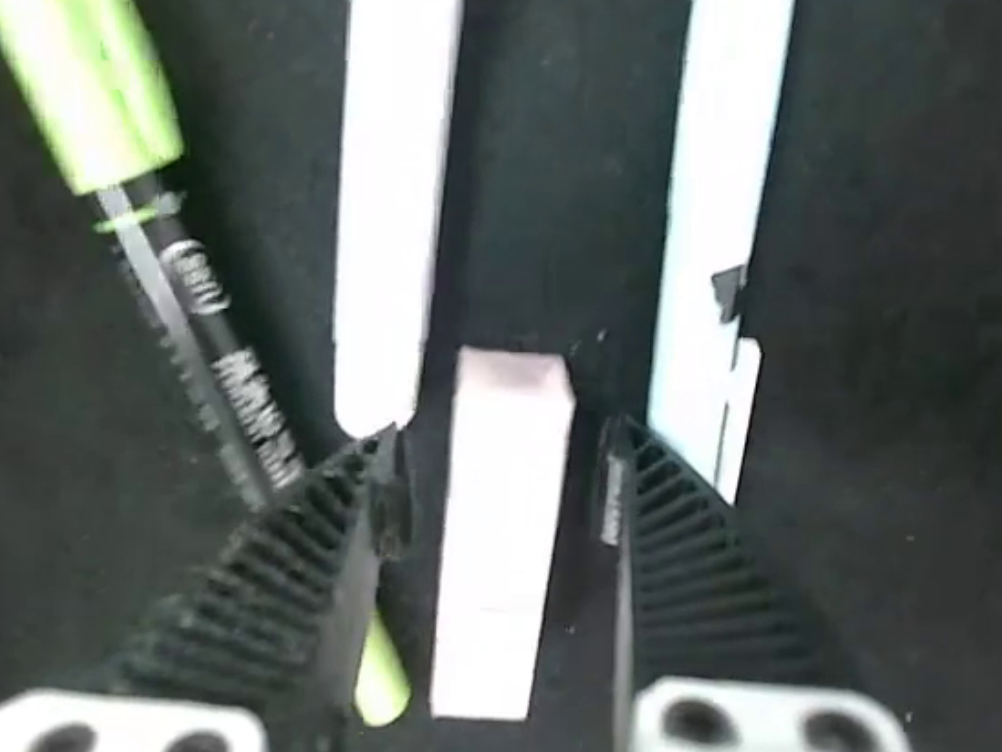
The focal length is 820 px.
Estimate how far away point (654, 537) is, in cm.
10.2
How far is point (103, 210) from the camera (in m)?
0.11
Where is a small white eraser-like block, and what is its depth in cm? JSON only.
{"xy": [513, 396], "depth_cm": 11.5}
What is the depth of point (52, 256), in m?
0.13
